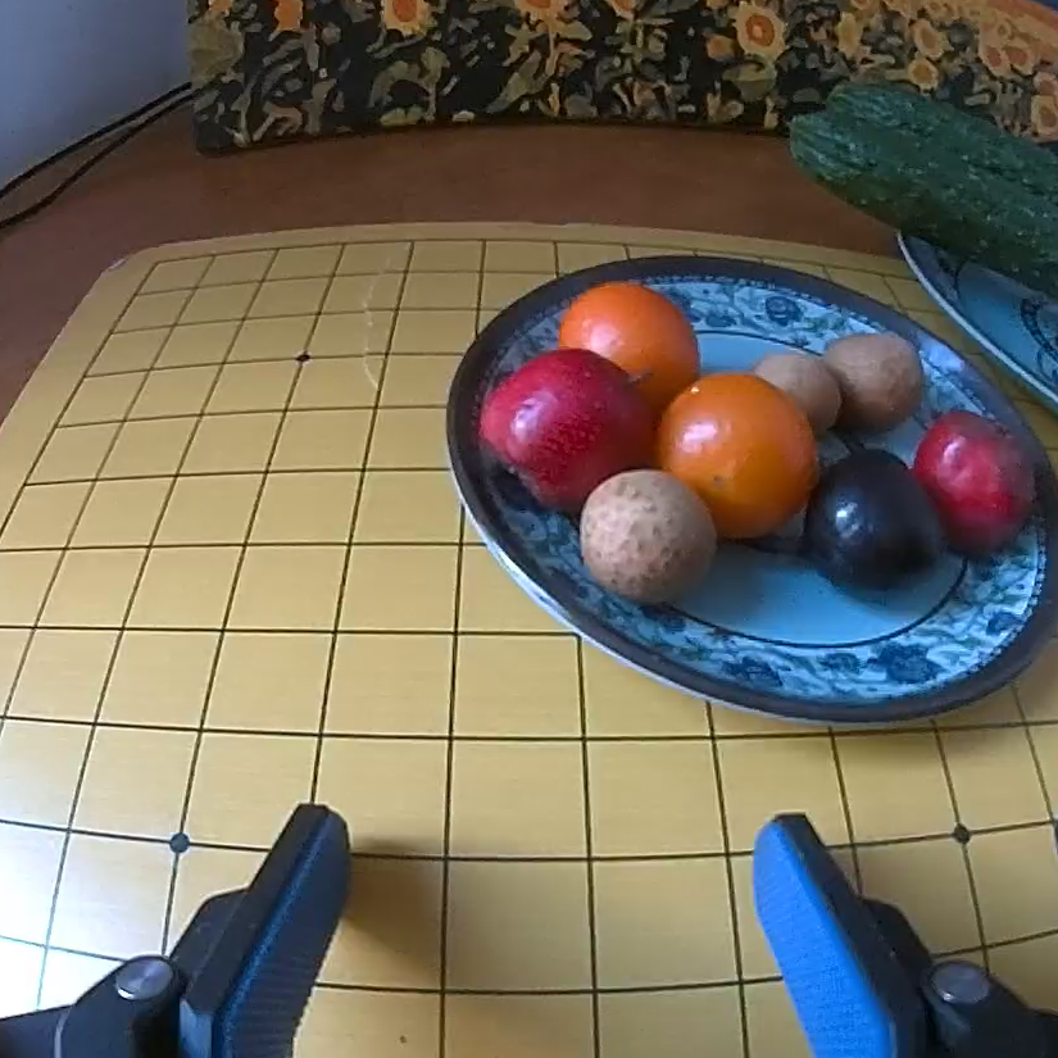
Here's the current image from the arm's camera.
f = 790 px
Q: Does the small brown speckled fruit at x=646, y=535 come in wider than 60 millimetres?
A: No
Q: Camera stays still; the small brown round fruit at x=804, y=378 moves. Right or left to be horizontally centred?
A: Left
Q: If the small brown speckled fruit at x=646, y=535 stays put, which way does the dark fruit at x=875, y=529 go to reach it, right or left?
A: Left
